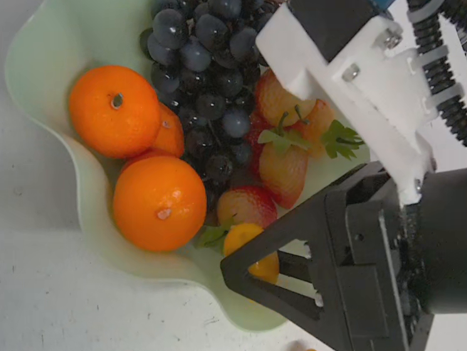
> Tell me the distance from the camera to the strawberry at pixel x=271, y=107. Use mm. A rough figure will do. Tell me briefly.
The depth is 262 mm.
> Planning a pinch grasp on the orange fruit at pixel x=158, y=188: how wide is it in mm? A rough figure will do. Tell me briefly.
Maybe 43 mm.
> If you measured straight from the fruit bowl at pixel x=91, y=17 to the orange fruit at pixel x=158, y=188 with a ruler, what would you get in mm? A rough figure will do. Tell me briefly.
Roughly 102 mm.
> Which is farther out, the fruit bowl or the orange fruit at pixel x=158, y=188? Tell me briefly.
The fruit bowl is more distant.
